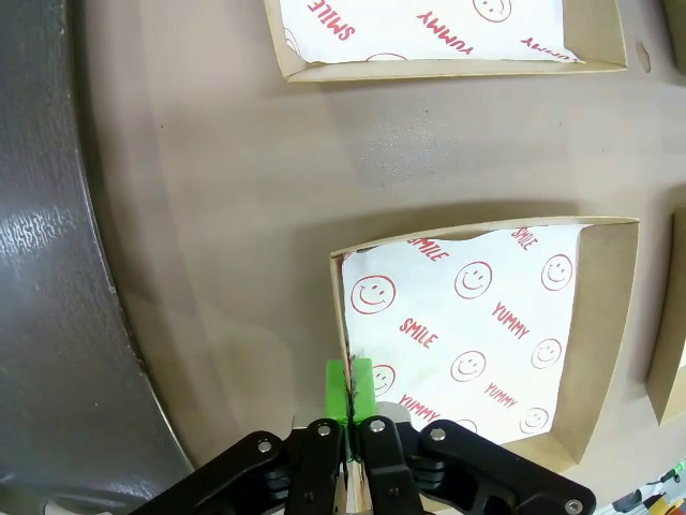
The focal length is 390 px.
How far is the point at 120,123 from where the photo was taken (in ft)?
0.44

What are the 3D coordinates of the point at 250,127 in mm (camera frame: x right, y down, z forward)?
(-35, -51, 139)

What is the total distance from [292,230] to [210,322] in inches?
2.16

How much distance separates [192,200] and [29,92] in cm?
9.9

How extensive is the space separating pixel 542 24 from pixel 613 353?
15.1 centimetres

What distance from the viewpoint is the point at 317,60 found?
0.13 metres

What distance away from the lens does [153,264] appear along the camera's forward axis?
152 millimetres

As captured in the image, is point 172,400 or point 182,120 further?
point 172,400

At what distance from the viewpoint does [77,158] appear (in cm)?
13.2

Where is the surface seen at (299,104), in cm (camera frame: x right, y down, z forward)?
(-1.6, -5.9, 13.7)

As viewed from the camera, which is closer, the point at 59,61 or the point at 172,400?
the point at 59,61

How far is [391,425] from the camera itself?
10.5 centimetres

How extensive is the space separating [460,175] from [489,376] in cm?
9.4

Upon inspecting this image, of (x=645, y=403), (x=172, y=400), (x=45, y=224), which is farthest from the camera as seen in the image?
(x=645, y=403)

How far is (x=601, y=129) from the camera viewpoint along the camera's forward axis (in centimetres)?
14.4

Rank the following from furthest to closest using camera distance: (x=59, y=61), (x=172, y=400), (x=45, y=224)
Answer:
(x=172, y=400) > (x=45, y=224) > (x=59, y=61)

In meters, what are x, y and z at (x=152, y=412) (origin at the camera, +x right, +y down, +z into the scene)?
(-0.097, 0.077, 0.173)

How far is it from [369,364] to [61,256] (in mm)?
143

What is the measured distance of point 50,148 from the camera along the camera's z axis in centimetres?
13.0

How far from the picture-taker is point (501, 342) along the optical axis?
0.539 ft

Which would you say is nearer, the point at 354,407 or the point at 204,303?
the point at 354,407

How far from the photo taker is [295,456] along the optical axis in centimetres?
9.6

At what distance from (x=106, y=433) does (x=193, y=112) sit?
0.18 meters
